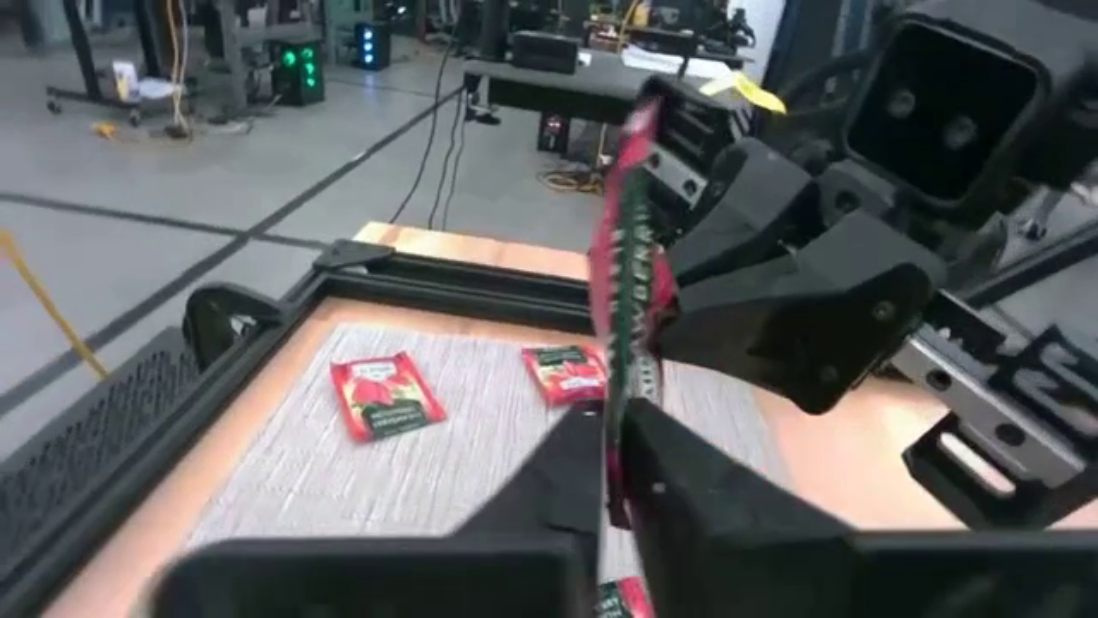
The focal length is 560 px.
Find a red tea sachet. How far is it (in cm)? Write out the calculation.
Pixel: (386, 400)
Endpoints: (341, 405), (422, 381)
Size in pixels = √((422 - 341)² + (405 - 381)²) = 84 px
True size ≈ 5.9 cm
Distance = focal length × true size / size in pixels = 560 × 5.9 / 84 = 39.3 cm
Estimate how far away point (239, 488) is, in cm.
31.8
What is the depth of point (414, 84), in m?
5.134
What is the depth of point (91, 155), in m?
2.899
